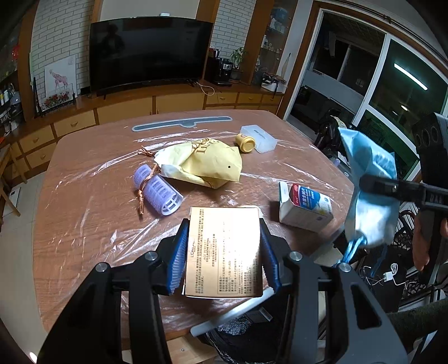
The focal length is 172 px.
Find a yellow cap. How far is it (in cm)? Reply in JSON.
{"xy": [245, 143], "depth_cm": 34.1}
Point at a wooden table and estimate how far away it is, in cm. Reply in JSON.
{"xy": [84, 213], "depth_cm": 18.6}
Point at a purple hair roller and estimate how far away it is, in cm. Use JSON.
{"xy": [158, 192], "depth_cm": 19.9}
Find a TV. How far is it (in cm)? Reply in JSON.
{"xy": [148, 53], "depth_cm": 117.8}
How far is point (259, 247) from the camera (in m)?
0.095
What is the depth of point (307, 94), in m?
2.989
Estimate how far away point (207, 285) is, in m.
0.082
